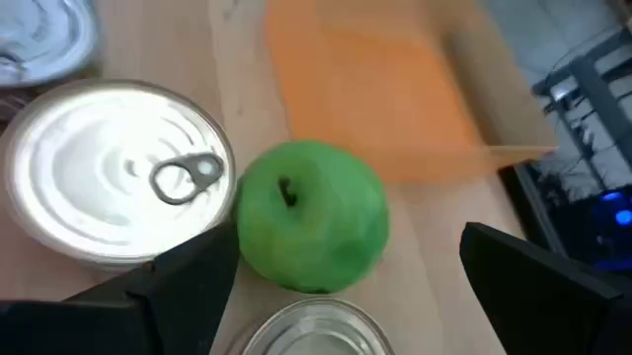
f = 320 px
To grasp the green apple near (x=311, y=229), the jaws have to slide left.
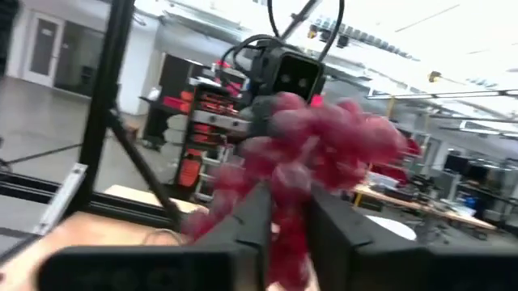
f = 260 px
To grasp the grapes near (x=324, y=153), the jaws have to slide right.
